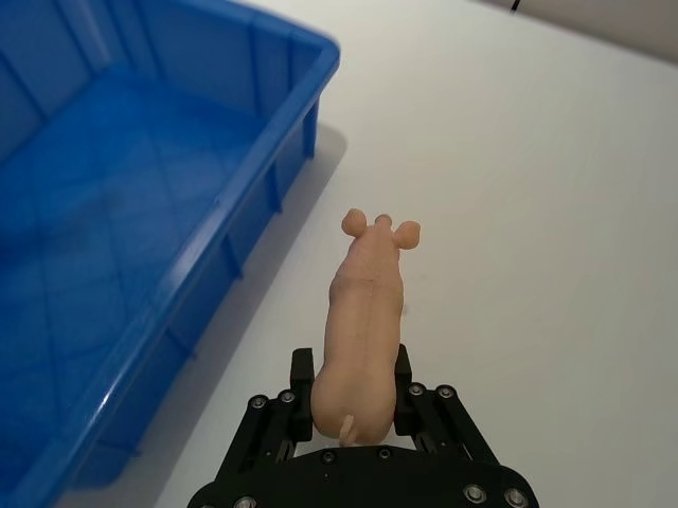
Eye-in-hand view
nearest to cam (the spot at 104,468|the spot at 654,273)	spot at 104,468
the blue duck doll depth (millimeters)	No blue duck doll in this image
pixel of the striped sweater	No striped sweater in view
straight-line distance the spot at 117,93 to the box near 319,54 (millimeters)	149
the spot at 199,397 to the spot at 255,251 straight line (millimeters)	83
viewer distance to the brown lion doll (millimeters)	Not in frame
